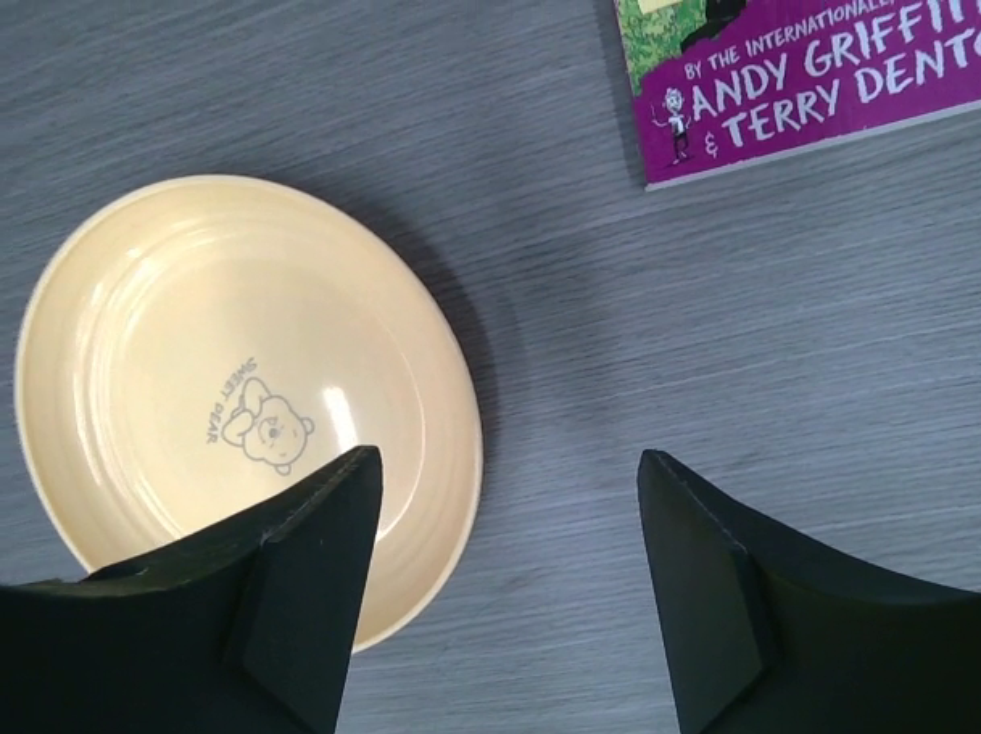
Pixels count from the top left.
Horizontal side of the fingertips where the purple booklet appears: right
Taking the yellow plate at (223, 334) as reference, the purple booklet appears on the right side in the photo.
